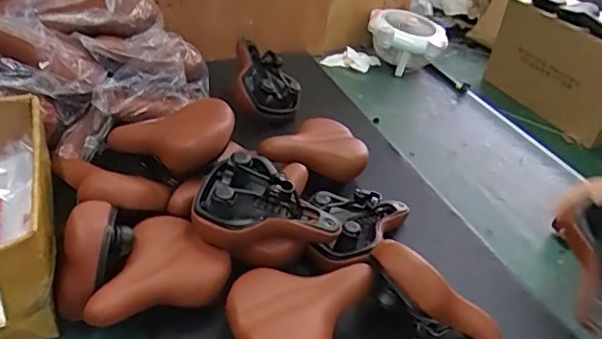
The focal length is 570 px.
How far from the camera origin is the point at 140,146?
3.695ft

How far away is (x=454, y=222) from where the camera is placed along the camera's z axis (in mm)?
1177

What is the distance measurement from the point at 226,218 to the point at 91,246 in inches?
8.15

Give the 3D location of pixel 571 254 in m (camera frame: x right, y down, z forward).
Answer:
(0.555, 0.174, 1.159)

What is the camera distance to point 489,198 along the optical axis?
1.293 m

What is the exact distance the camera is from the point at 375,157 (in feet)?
4.543

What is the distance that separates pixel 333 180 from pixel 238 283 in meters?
0.397

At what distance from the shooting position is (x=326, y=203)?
1063 mm

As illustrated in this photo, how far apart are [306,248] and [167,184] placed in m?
0.294

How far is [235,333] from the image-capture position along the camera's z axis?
0.844 m

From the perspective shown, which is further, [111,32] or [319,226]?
[111,32]

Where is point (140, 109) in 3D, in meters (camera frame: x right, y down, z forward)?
(-0.349, -0.131, 1.230)

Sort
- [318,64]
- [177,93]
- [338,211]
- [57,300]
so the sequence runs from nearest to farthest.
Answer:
1. [57,300]
2. [338,211]
3. [177,93]
4. [318,64]

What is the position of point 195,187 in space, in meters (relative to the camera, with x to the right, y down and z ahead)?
(-0.194, 0.033, 1.039)

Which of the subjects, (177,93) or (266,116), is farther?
(266,116)

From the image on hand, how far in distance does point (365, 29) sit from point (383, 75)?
16.0cm

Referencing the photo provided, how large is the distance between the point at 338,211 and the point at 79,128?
1.794 feet

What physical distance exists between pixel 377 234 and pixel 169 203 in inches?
15.34

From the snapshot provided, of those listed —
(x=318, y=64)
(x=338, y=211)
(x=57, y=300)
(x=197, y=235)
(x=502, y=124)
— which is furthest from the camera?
(x=318, y=64)

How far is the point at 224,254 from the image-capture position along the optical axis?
3.082 feet

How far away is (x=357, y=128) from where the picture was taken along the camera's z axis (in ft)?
4.998

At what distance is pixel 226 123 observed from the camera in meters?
1.038

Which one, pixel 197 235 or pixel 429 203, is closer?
pixel 197 235
